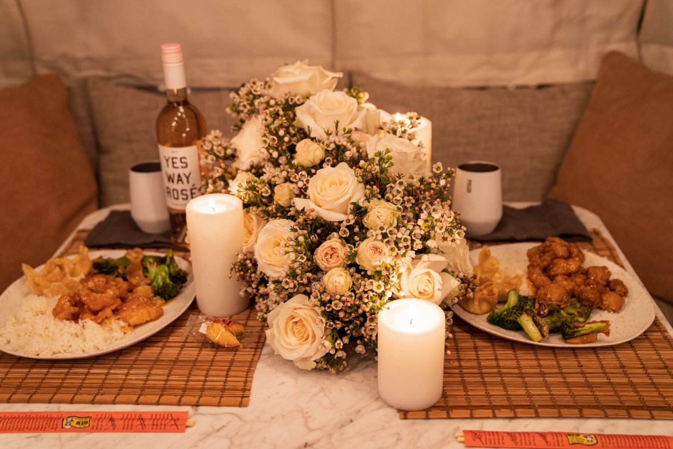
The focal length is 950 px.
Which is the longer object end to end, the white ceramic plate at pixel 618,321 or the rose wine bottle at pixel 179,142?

rose wine bottle

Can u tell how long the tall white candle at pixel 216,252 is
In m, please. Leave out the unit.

0.16

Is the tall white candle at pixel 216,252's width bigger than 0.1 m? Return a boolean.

false

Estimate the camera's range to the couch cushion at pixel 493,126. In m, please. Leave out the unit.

1.83

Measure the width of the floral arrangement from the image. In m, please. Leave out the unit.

0.35

